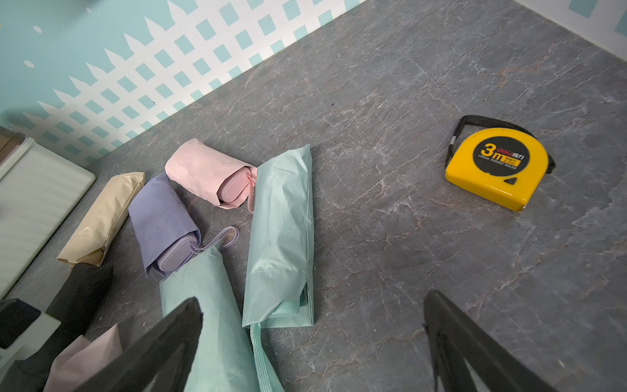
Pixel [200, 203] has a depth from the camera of 34.7 centimetres.
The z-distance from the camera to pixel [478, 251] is 17.4 centimetres.
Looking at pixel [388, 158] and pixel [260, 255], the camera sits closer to pixel [260, 255].
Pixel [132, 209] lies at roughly 35.6 centimetres from the camera.
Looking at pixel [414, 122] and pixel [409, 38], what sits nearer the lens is pixel [414, 122].
